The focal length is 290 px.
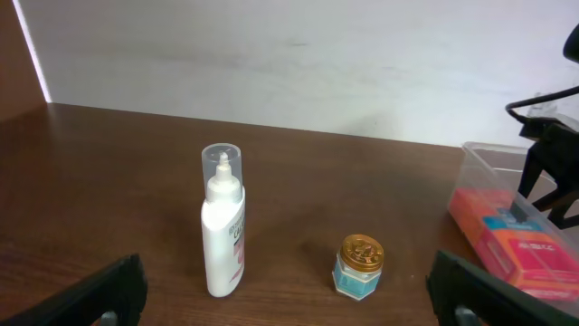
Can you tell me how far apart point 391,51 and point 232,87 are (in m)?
0.316

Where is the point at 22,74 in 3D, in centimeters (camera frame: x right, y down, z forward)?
(-54.3, -18.0, 58.7)

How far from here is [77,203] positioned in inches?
14.33

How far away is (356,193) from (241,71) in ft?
1.100

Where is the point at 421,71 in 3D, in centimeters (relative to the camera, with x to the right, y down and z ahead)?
(25.0, -17.6, 56.1)

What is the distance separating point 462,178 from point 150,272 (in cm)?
39.3

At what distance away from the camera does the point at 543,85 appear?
558 millimetres

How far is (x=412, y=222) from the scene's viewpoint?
1.294 ft

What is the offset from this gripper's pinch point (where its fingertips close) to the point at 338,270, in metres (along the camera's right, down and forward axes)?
(0.046, 0.068, 0.184)

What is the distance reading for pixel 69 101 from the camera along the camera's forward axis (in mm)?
641

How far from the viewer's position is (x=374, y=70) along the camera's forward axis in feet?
1.855

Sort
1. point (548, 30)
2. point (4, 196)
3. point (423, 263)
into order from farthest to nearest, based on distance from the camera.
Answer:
1. point (548, 30)
2. point (4, 196)
3. point (423, 263)

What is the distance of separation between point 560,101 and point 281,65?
0.551 meters

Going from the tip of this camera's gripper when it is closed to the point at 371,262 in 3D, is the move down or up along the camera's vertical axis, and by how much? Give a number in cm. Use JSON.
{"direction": "down", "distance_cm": 5.3}

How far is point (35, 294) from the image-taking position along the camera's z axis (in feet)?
0.837

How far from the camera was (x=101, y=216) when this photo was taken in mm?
347

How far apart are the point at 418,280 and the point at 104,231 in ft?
1.143

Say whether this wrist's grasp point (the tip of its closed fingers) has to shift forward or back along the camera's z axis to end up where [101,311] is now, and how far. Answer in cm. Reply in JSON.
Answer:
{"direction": "back", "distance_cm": 2.1}

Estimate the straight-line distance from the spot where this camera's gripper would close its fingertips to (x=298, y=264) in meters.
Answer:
0.230

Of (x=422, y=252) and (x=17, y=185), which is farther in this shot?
(x=17, y=185)

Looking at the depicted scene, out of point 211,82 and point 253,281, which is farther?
point 211,82

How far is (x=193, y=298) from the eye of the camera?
26.7 cm

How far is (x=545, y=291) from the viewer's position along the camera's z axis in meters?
0.281

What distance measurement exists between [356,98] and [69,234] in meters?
0.512

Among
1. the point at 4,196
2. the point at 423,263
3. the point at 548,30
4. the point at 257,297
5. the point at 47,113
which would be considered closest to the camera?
the point at 257,297

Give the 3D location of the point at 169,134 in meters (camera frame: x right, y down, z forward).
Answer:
(-0.229, -0.055, 0.554)

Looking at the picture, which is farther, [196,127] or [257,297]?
[196,127]
